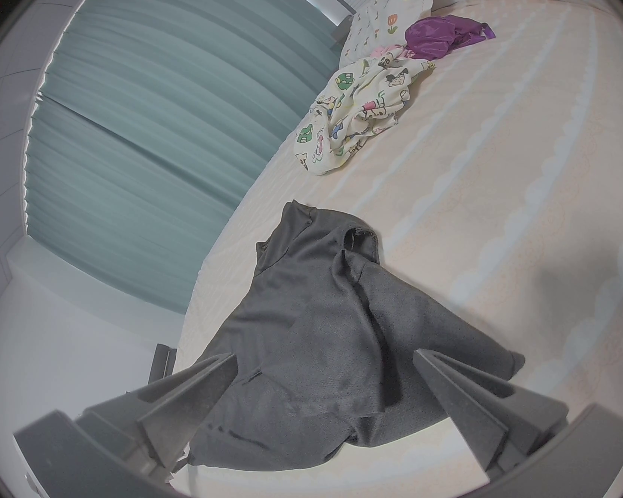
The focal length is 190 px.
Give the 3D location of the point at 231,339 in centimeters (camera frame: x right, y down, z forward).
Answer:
(-15.6, 17.3, 33.6)

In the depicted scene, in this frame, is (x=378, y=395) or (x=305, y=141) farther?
(x=305, y=141)

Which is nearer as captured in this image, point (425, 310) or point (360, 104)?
point (425, 310)

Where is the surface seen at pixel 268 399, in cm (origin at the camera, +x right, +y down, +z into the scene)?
(-5.2, 17.5, 18.7)

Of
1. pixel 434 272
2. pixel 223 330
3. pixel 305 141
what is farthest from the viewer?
pixel 223 330

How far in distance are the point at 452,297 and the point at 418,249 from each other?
0.160 feet

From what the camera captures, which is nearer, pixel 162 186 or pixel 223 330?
pixel 223 330

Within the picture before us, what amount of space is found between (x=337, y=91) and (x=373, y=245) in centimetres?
38.3

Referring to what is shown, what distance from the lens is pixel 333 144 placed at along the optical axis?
0.949ft

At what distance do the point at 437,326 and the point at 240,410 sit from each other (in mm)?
280

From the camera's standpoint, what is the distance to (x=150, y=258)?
65.43 inches

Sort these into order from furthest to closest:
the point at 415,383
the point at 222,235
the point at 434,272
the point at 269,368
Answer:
1. the point at 222,235
2. the point at 269,368
3. the point at 434,272
4. the point at 415,383

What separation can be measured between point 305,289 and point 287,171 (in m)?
0.484

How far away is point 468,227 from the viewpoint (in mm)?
118

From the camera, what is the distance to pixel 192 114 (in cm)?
109.6

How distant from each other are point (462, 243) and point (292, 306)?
0.194 m

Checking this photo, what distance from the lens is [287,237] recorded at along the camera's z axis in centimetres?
31.9

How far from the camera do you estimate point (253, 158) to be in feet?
4.609

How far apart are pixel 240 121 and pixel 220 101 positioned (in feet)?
0.687

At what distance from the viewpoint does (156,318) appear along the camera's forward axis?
1.915 metres

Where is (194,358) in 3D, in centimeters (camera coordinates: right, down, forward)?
(-38.6, 35.0, 52.2)

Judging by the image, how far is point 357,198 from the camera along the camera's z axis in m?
0.241

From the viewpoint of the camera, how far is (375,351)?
0.390 ft
